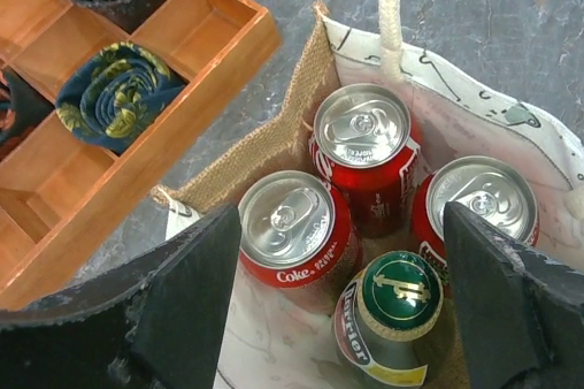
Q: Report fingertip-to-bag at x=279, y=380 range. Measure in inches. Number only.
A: 4.8
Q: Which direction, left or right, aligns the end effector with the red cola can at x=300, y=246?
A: left
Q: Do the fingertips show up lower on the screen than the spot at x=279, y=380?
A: No.
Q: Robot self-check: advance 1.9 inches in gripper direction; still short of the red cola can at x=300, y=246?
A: No.
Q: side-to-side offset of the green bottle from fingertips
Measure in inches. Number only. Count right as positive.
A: 0.6
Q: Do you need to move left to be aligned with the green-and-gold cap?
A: No.
